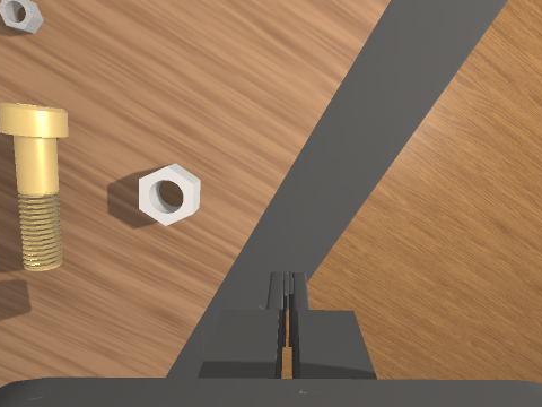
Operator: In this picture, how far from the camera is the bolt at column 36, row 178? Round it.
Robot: About 0.19 m.
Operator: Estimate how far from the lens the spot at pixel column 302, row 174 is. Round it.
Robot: About 0.21 m.
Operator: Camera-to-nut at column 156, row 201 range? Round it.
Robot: About 0.21 m.
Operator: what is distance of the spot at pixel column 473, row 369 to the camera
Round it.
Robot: About 1.31 m.
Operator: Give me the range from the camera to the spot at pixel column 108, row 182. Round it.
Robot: About 0.22 m.
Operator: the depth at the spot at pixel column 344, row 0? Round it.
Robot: About 0.19 m.
